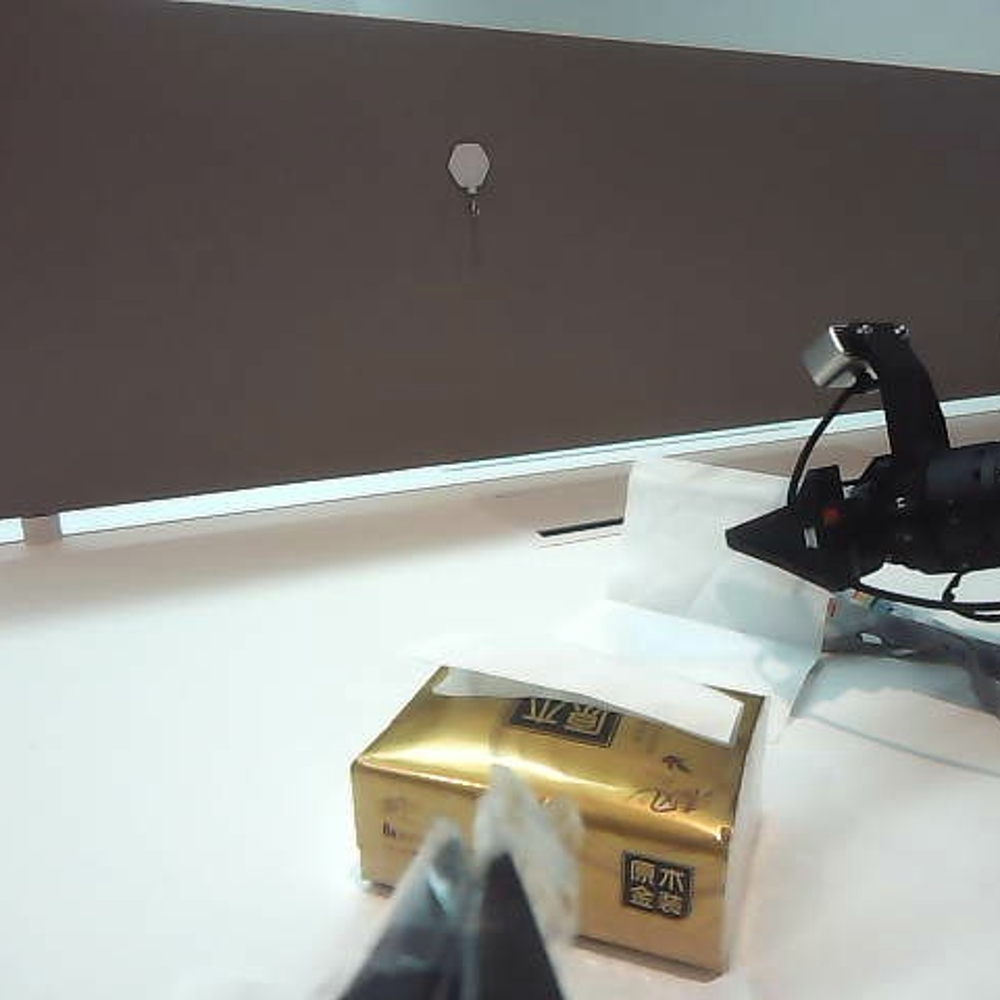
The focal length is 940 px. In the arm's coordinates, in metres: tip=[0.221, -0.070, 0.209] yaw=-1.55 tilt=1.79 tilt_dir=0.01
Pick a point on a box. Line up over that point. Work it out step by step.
Box: at (555, 811)
Going straight down, the gripper lands: below the image
Gap right in the image ~ 0.003 m
Gap up in the image ~ 0.192 m
Image right, in the arm's axes = (cos(yaw), sin(yaw)) = (cos(-1.55), sin(-1.55)) = (0.021, -1.000)
Image up, in the arm's axes = (-sin(yaw), cos(yaw)) = (1.000, 0.021)
Move = gap right * image right + gap up * image up = 0.003 * (0.021, -1.000) + 0.192 * (1.000, 0.021) = (0.192, 0.001) m
Goal = tip + move = (0.221, -0.070) + (0.192, 0.001) = (0.413, -0.069) m
Length of the move = sqrt(0.192**2 + 0.001**2) = 0.192 m
Lined up already (within 0.02 m)? 0.192 >= 0.02, so no
